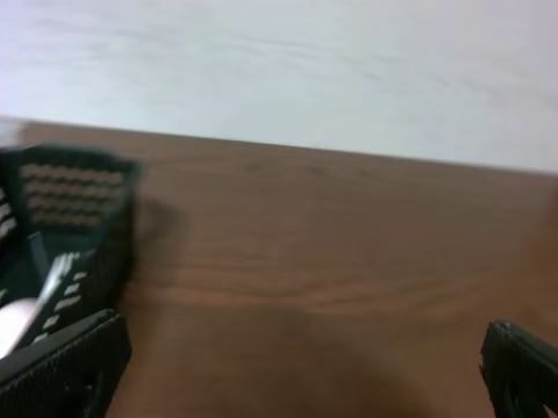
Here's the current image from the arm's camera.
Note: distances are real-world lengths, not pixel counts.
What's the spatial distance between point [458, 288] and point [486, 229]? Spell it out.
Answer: Fourteen centimetres.
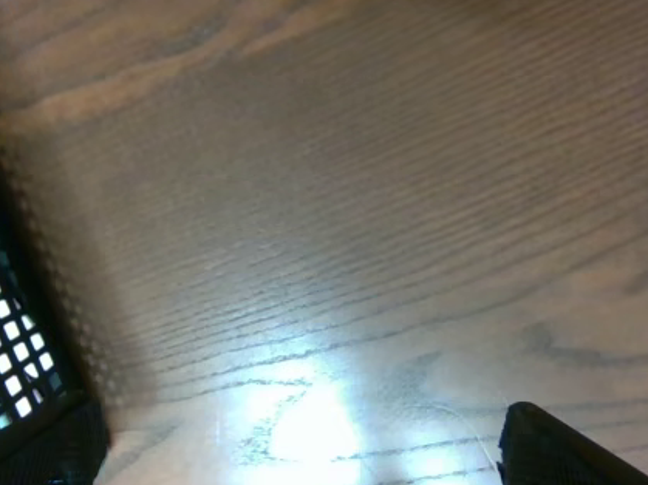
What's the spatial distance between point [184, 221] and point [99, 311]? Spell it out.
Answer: Eight centimetres.
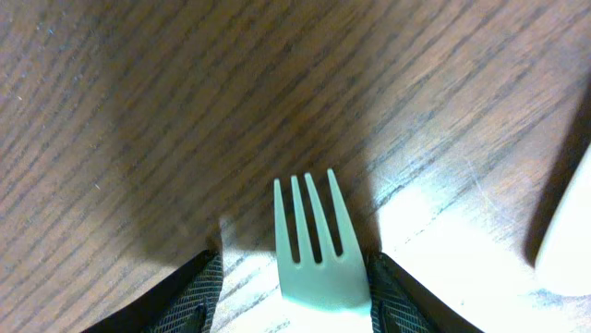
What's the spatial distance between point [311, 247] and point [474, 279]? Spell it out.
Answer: Six centimetres.
